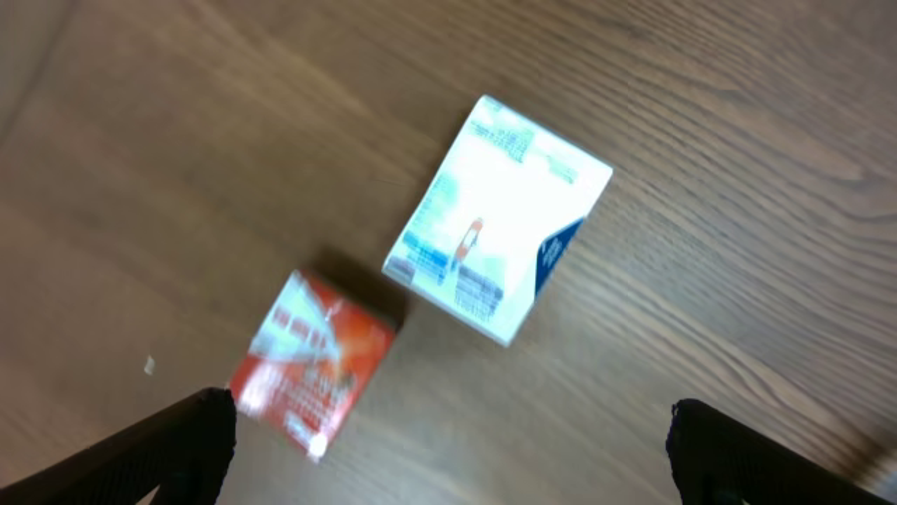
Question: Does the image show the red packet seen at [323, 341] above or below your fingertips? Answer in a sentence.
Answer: The red packet seen at [323, 341] appears above the fingertips in the image.

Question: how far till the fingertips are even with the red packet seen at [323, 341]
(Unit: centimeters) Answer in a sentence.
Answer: Along where the gripper points, the separation between its tips and the red packet seen at [323, 341] is 14.1 cm.

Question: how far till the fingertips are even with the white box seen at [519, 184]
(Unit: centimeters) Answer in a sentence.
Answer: Along where the gripper points, the separation between its tips and the white box seen at [519, 184] is 16.0 cm.

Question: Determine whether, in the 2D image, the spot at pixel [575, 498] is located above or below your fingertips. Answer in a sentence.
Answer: In the 2D image, the spot at pixel [575, 498] is below the fingertips.

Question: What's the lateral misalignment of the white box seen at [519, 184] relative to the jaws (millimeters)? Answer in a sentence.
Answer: The TCP must translate sideways to align with the white box seen at [519, 184], by 37 mm to the right.

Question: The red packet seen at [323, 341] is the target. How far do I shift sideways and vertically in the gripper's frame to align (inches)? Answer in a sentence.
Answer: The sideways and vertical offset from the gripper's axis to the red packet seen at [323, 341] is 2.8 in to the left and 3.4 in down.

